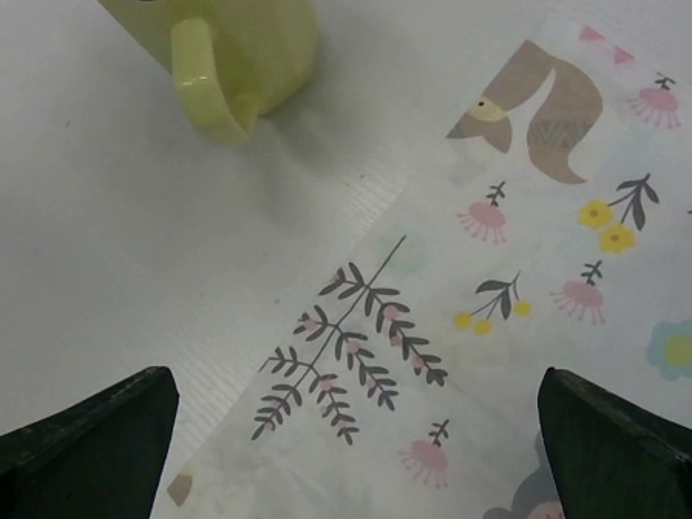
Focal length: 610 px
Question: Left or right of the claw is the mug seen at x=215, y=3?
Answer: left

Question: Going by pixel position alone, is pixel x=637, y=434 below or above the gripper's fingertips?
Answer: below

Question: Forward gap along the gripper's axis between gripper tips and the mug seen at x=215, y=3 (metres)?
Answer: 0.13

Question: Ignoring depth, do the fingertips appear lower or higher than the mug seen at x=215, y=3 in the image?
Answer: lower

